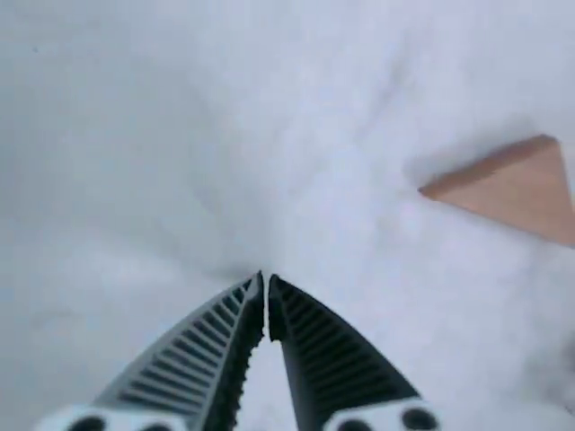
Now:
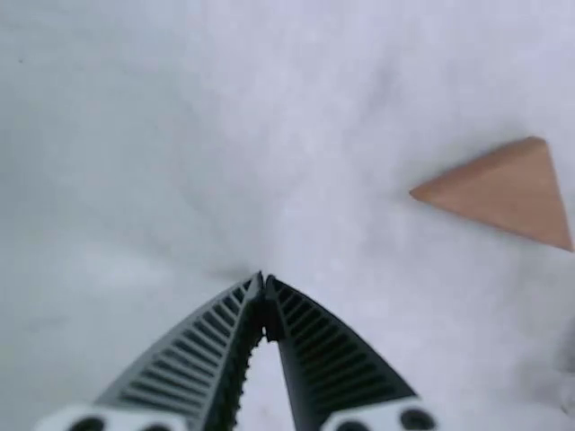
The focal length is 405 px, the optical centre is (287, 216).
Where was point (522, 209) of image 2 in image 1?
[532, 207]
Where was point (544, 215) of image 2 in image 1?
[554, 213]
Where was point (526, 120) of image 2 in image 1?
[537, 119]
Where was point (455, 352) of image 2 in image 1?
[462, 351]
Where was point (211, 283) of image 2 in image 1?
[219, 279]
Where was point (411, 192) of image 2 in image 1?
[420, 189]
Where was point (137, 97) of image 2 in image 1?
[148, 92]
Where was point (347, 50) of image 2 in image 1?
[359, 47]
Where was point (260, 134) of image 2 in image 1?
[271, 130]
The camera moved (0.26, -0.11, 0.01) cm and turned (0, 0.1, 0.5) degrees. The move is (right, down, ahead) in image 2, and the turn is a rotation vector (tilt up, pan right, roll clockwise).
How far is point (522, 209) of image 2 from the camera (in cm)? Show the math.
Same point in image 1: (532, 207)
Lens distortion: small
Corrected for the turn = (532, 207) rotated by (0, -0.1, -0.5) degrees = (531, 205)
Shift in x = 531 - 522 = 9 px, too small to triangulate
Estimated depth: about 10.8 cm
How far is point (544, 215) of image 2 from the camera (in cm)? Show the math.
Same point in image 1: (554, 213)
Lens distortion: small
Corrected for the turn = (554, 213) rotated by (0, -0.1, -0.5) degrees = (553, 211)
Shift in x = 553 - 544 = 9 px, too small to triangulate
Estimated depth: about 10.8 cm
